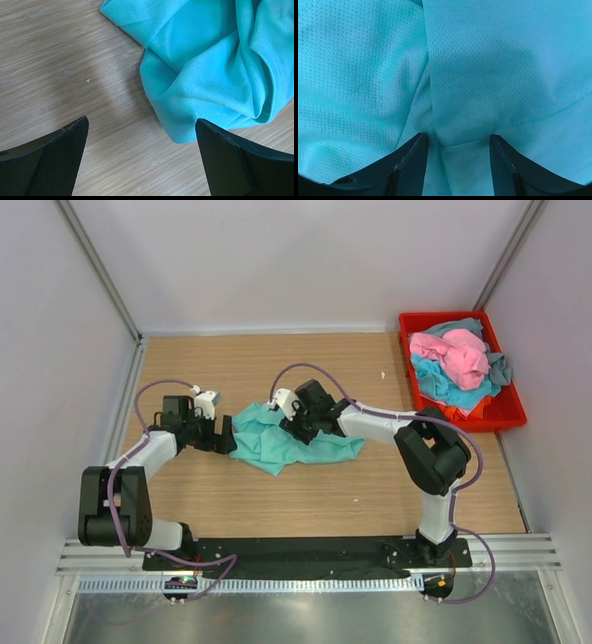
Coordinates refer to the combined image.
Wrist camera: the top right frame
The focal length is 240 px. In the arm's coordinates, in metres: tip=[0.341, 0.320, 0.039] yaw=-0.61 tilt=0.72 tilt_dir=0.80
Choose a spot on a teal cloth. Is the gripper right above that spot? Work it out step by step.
Teal cloth: at (510, 38)
Spot straight below the gripper: (457, 140)
Gap right in the image ≈ 0.029 m
Gap up in the image ≈ 0.060 m
Image right, in the arm's axes = (cos(yaw), sin(yaw)) = (cos(-0.61), sin(-0.61)) = (0.820, -0.573)
Image up, in the arm's axes = (-sin(yaw), cos(yaw)) = (0.573, 0.820)
Move = gap right × image right + gap up × image up = 0.029 × (0.820, -0.573) + 0.060 × (0.573, 0.820) = (0.058, 0.033) m
Target = tip + move = (0.341, 0.320) + (0.058, 0.033) = (0.399, 0.353) m
Distance to move = √(0.058² + 0.033²) = 0.067 m
Lined up (within 0.02 m)? 0.067 ≥ 0.02, so no
